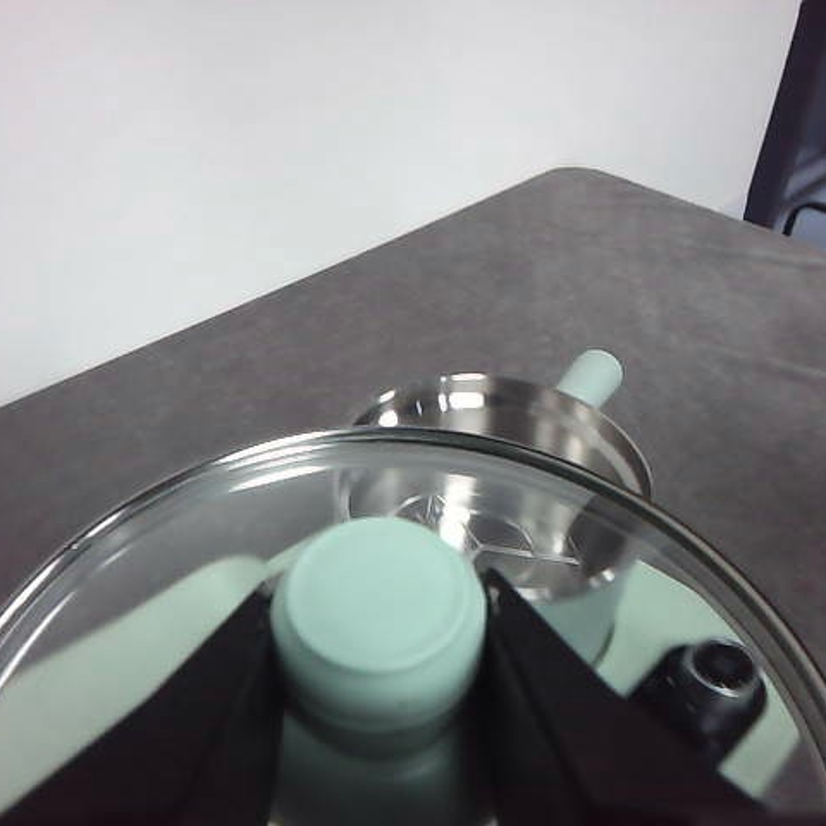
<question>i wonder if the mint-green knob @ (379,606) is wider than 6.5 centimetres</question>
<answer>No.</answer>
